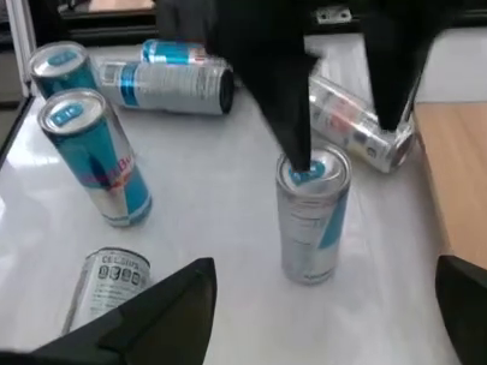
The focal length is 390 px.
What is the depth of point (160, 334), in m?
0.07
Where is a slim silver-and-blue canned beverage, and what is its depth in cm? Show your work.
Pixel: (59, 64)
Opposite edges: (30, 74), (90, 62)
Span in pixels = √((90 - 30)² + (74 - 62)²) = 61 px
Actual span ≈ 5.1 cm
Distance from the camera = focal length · actual span / span in pixels = 390 · 5.1 / 61 = 32.6 cm
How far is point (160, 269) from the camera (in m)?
0.37
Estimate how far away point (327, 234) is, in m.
0.29
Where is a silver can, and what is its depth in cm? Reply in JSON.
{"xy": [343, 118], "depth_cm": 41.3}
